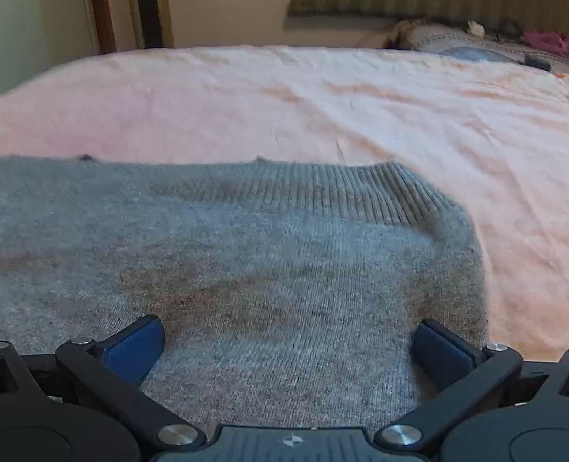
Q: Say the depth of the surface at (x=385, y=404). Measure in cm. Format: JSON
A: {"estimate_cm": 10.3}
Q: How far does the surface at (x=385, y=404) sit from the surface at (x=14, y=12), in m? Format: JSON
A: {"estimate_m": 1.329}
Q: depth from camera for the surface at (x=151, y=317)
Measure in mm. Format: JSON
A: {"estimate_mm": 120}
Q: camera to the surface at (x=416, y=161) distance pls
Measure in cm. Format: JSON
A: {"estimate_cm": 25.9}
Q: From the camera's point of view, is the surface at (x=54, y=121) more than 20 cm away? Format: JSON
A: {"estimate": true}
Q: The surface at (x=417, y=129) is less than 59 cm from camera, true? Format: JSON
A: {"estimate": true}
